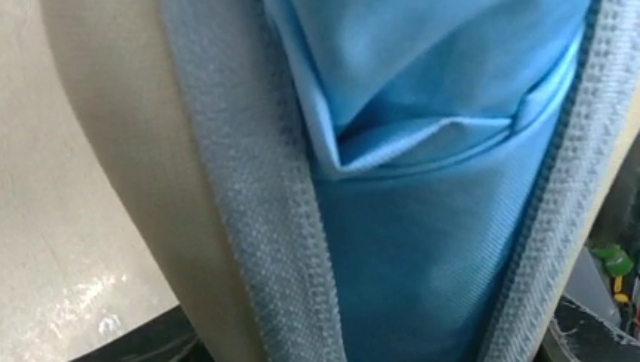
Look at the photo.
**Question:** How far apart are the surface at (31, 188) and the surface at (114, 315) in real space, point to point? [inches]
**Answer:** 3.3 inches

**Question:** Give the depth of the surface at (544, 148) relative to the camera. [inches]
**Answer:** 2.4 inches

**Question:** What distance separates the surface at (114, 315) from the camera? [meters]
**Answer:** 0.394 meters

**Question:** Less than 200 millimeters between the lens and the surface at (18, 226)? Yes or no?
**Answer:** no

